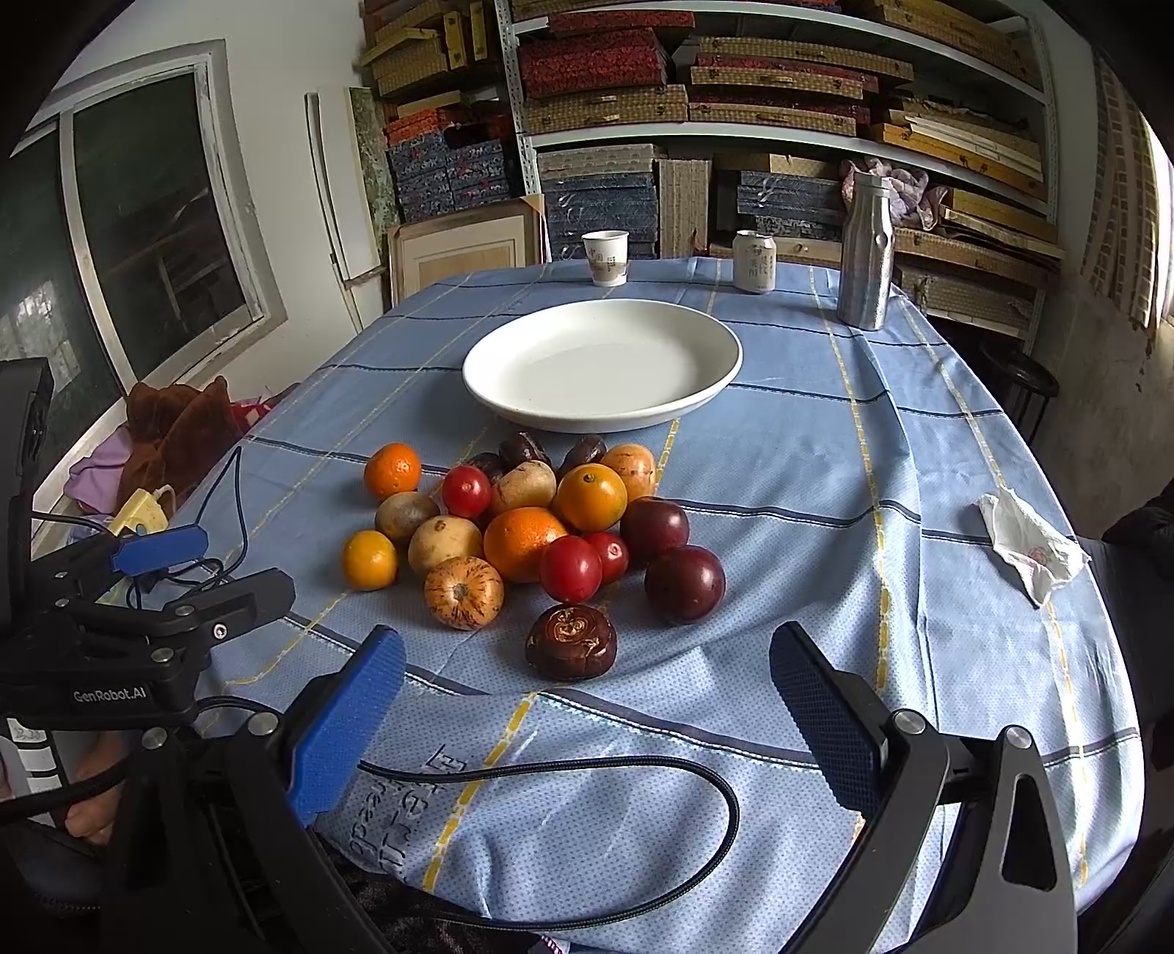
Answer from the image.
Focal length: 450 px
If a printed copy of the photo were rotated by 180 degrees once, where would the silver bottle at column 866, row 260 be, left or right?
Answer:
left
To set a sponge in the opposite half of the image from the silver bottle at column 866, row 260, should the robot put it in the right or left half?
Answer:
left
